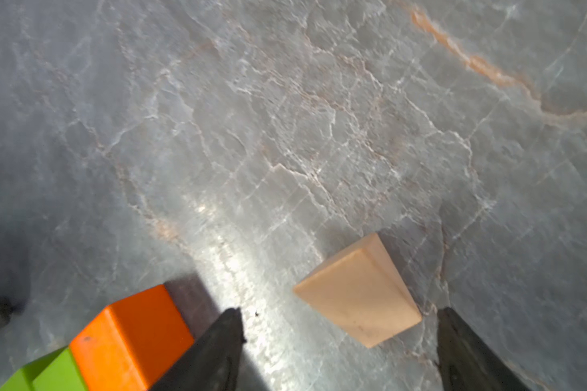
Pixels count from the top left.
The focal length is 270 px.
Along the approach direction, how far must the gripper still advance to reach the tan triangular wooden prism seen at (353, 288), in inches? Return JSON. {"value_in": 0.4}
